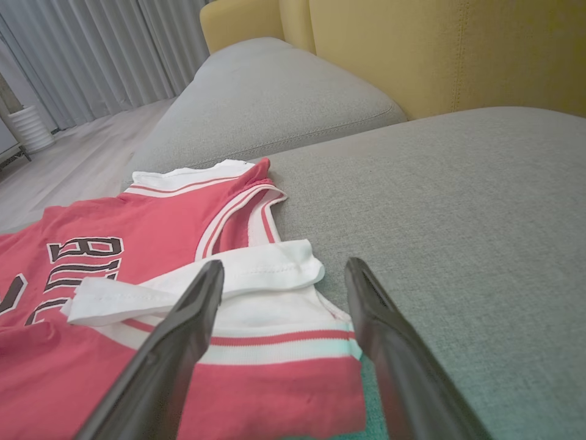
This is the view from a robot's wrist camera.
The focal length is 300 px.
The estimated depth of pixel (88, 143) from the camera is 98.3 in.
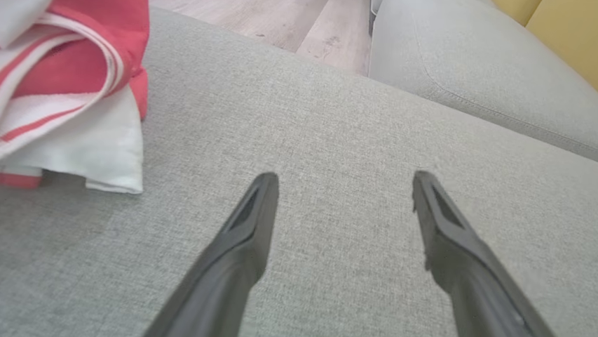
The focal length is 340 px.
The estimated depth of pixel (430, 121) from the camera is 13.0 in.
